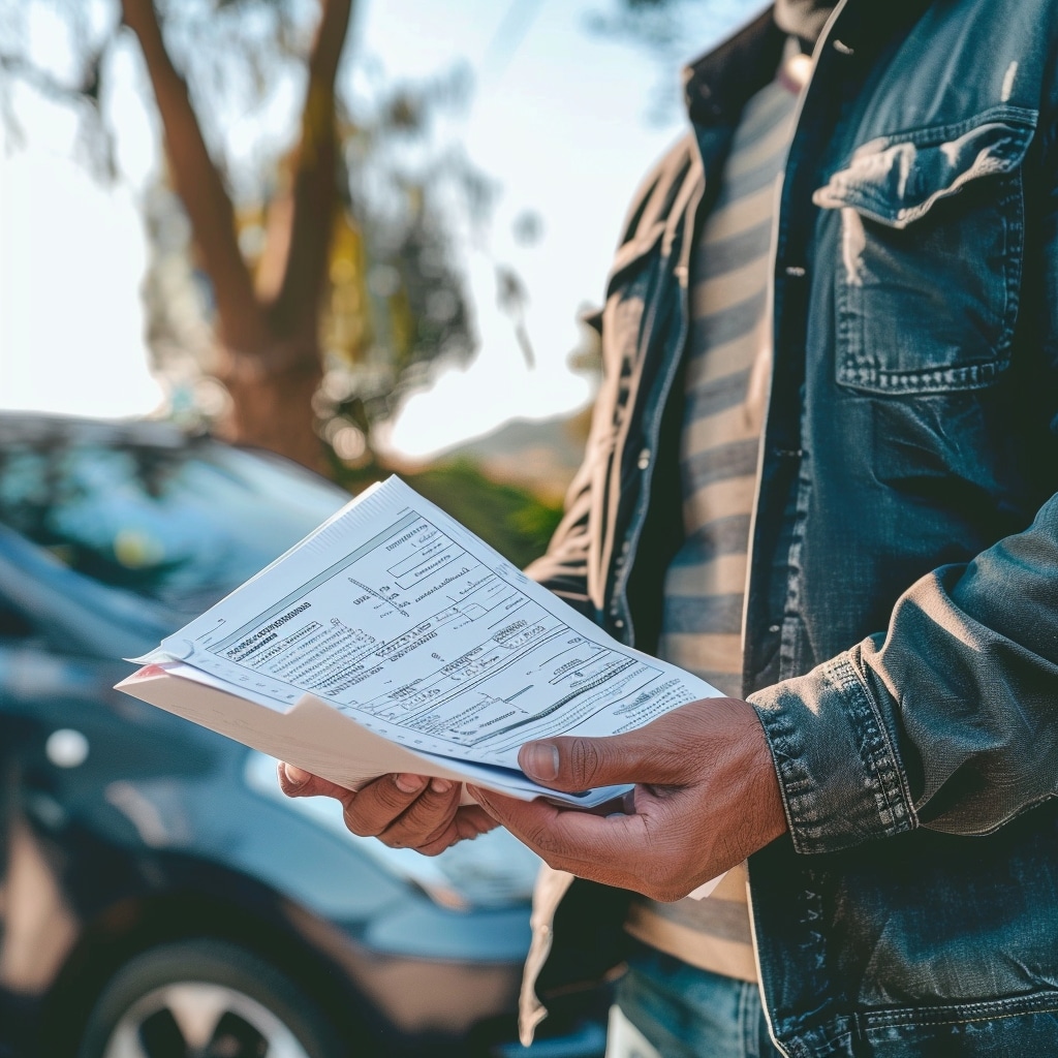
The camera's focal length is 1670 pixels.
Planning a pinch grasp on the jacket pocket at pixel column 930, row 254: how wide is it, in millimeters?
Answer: Around 110mm across.
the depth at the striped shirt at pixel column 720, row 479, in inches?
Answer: Approximately 37.7in.
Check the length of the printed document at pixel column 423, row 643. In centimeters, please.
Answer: Around 26.0cm, longest side.
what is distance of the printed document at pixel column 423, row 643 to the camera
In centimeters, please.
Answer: I'd say 78.4cm.
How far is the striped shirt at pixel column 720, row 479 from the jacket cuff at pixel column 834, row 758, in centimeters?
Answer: Estimated: 23.4cm.
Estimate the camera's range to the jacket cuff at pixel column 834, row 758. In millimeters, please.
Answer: That's 768mm.
